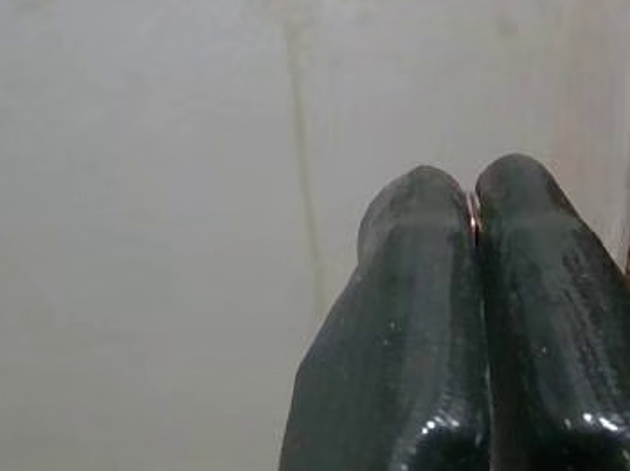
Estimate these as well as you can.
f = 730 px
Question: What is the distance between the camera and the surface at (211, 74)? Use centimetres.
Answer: Its depth is about 59.1 cm.

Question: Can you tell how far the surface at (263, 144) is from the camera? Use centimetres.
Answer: I'd estimate 61.6 cm.

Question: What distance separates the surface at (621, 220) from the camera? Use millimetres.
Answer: That's 598 mm.

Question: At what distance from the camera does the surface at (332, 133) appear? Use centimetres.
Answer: Somewhere near 60.0 cm.

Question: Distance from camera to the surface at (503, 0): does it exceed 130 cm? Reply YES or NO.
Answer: NO.

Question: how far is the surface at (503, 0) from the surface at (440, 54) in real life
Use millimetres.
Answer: Somewhere around 63 mm.

